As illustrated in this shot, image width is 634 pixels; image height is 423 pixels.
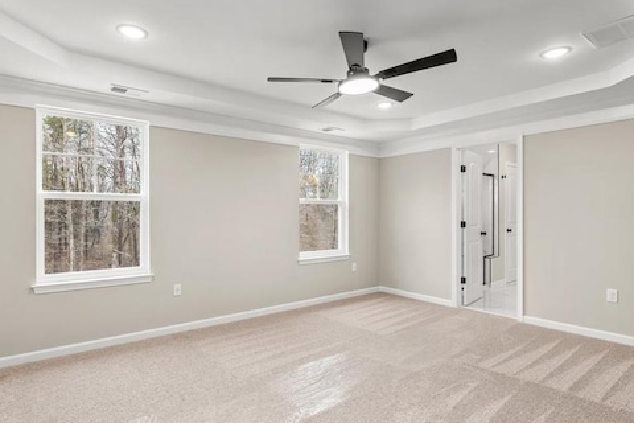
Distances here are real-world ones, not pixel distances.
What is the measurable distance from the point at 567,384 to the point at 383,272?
3.43 m

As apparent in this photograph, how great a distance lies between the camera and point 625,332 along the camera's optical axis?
4.04m

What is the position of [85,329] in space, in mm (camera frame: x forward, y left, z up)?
(3525, 2137, -1089)

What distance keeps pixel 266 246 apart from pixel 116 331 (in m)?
1.90

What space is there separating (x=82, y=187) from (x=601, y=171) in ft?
16.9

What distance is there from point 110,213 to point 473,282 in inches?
188

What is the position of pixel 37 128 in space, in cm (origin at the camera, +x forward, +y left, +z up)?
(333, 242, 71)

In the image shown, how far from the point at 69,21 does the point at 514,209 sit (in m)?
7.60

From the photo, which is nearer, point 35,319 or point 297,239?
point 35,319

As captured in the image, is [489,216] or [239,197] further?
[489,216]

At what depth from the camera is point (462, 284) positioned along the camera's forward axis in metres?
5.50

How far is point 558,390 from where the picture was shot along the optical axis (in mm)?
2933

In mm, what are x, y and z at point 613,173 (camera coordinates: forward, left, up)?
(4154, -2968, 374)

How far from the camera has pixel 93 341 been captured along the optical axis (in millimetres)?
3560

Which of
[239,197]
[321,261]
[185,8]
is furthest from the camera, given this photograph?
[321,261]

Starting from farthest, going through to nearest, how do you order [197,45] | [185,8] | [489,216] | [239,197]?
[489,216], [239,197], [197,45], [185,8]

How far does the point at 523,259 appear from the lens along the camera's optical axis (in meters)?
4.79

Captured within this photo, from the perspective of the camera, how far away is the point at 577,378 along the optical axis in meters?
3.16

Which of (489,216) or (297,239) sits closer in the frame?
(297,239)

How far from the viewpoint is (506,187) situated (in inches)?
295

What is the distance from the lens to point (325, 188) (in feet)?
19.0

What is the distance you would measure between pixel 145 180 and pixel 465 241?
416cm

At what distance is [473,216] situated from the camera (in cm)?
577
